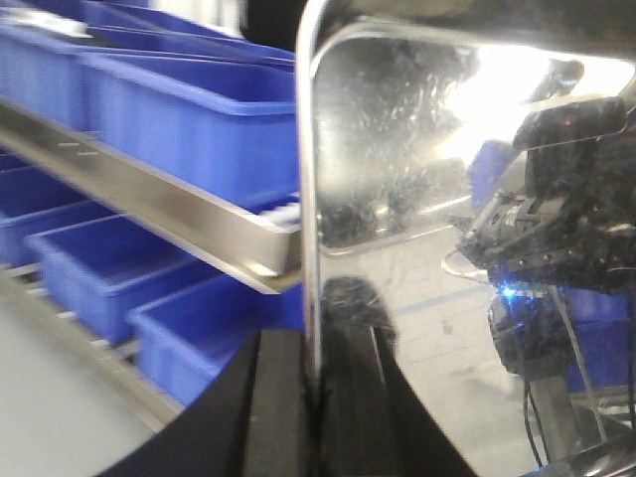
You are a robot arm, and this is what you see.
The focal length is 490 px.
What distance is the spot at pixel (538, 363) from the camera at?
18.5cm.
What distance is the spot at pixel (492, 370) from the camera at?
17.9cm.
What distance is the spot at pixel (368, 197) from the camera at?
13.9cm.
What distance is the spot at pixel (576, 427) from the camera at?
21.4cm.
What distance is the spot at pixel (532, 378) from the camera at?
19.3cm.
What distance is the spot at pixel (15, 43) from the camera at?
100.4cm.
